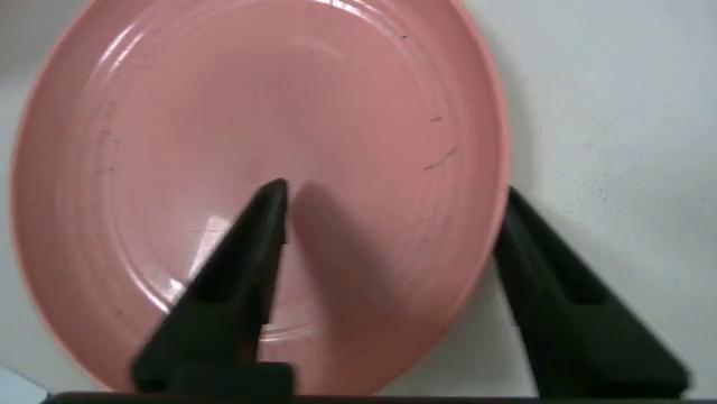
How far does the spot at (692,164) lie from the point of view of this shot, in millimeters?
130 millimeters
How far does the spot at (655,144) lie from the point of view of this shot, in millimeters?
133 millimeters
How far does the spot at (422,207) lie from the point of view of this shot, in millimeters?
135 millimeters
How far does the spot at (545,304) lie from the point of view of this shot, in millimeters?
86 millimeters
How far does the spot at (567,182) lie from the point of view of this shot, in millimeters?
136 millimeters
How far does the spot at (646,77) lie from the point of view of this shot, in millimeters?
137 millimeters
